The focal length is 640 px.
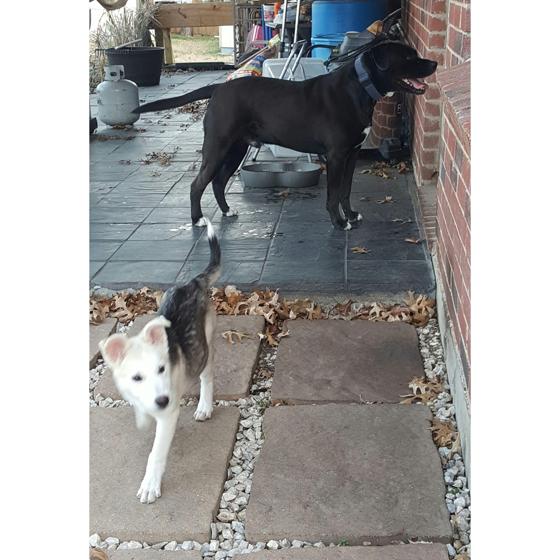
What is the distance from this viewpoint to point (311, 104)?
4.33 m

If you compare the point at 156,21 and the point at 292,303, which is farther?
the point at 156,21

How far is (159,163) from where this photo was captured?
21.8 ft

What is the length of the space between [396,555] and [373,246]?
257cm

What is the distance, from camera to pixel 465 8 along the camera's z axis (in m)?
2.87

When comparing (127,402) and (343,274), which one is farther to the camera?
(343,274)

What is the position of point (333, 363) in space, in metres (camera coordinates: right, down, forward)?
(0.25, 0.40, 3.03)

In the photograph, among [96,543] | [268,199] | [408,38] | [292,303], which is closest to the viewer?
[96,543]

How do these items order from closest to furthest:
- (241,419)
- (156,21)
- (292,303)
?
(241,419)
(292,303)
(156,21)

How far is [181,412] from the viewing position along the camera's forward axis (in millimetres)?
2709

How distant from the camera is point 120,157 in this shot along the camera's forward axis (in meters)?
6.93

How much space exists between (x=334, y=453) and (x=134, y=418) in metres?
0.87

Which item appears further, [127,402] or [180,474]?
[127,402]

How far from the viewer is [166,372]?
2029 mm

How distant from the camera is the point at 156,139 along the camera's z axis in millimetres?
7738

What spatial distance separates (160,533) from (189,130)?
6744mm

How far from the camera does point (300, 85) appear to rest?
14.5ft

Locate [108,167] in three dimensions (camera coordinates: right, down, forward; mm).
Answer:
(-1750, -1146, 6500)

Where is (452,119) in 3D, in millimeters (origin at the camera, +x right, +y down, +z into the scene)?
(700, -651, 2578)

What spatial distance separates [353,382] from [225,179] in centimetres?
243

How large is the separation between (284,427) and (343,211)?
241 centimetres

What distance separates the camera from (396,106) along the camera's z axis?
670cm

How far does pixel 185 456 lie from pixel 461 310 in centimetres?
124
